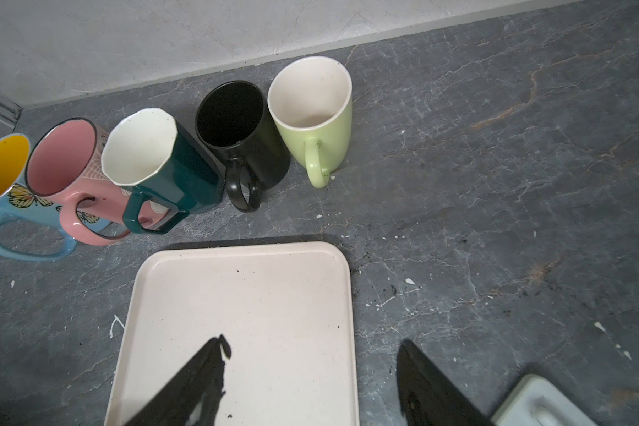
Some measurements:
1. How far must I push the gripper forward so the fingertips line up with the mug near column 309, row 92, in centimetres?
Estimated 22.2 cm.
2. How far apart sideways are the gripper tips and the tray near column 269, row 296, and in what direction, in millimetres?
Should be 44 mm to the left.
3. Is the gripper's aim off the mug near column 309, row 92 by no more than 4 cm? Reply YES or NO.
NO
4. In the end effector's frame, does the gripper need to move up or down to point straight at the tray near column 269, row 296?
Move down.
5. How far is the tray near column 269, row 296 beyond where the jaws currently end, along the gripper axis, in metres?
The tray near column 269, row 296 is 0.144 m ahead.
